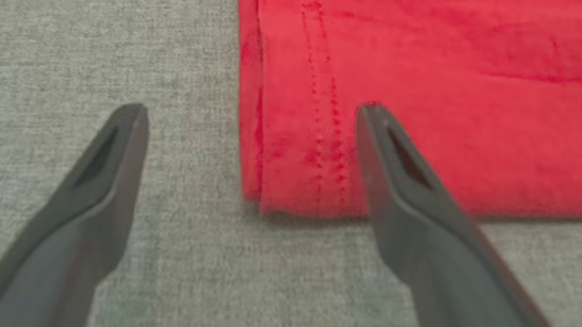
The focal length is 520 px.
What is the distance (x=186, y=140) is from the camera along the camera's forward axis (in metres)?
0.13

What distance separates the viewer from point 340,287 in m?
0.12

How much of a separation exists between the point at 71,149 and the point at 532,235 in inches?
4.40

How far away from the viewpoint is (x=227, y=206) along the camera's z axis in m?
0.12

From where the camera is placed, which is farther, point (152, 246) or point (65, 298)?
point (152, 246)

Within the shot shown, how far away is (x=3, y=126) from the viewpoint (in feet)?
0.43

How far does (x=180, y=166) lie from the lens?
5.05 inches

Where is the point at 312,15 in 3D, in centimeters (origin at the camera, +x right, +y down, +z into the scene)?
(0.6, -4.0, 13.8)

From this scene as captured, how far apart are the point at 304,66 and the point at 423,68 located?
3.2 centimetres

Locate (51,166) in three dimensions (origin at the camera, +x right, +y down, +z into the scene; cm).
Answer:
(-6.0, 0.1, 12.6)

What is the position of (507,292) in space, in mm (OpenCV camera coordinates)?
(28, 16, 72)

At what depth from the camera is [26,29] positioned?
0.15m

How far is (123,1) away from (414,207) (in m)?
0.11

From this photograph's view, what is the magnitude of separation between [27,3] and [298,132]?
0.10 metres

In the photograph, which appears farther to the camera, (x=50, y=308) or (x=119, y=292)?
(x=119, y=292)

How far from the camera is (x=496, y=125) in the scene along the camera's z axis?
0.13 meters

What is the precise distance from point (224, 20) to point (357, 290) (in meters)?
0.08

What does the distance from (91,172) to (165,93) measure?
56mm

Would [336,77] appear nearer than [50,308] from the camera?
No

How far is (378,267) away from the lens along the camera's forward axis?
0.395 ft

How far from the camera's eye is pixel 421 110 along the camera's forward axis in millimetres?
129
